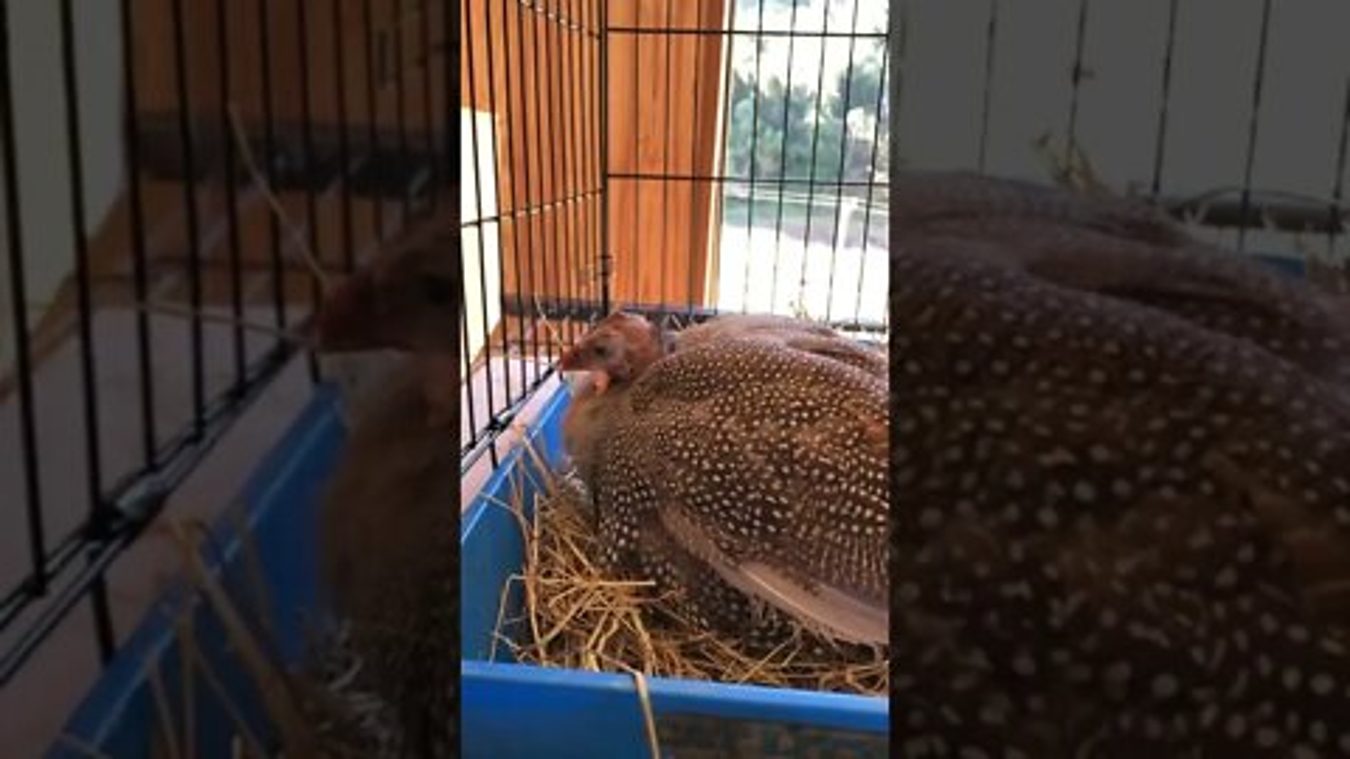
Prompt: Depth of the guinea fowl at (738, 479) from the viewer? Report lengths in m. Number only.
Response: 1.606

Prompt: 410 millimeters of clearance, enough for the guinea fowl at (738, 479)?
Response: Yes

